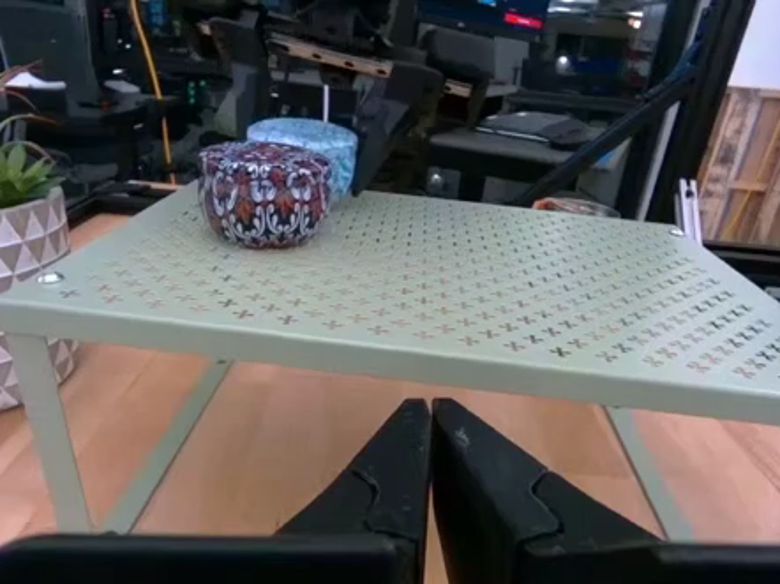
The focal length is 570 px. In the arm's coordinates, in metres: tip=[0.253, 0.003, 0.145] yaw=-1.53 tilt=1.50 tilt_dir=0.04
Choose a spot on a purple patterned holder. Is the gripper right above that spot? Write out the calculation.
Purple patterned holder: at (263, 182)
Spot straight below the gripper: below the image
Gap right in the image ≈ -0.058 m
Gap up in the image ≈ 0.147 m
Image right, in the arm's axes = (cos(yaw), sin(yaw)) = (cos(-1.53), sin(-1.53)) = (0.041, -0.999)
Image up, in the arm's axes = (-sin(yaw), cos(yaw)) = (0.999, 0.041)
Move = gap right * image right + gap up * image up = -0.058 * (0.041, -0.999) + 0.147 * (0.999, 0.041) = (0.144, 0.064) m
New position = tip + move = (0.253, 0.003) + (0.144, 0.064) = (0.397, 0.067) m
Length of the move = sqrt(0.144^2 + 0.064^2) = 0.158 m
Lined up (within 0.02 m)? 0.158 >= 0.02, so no
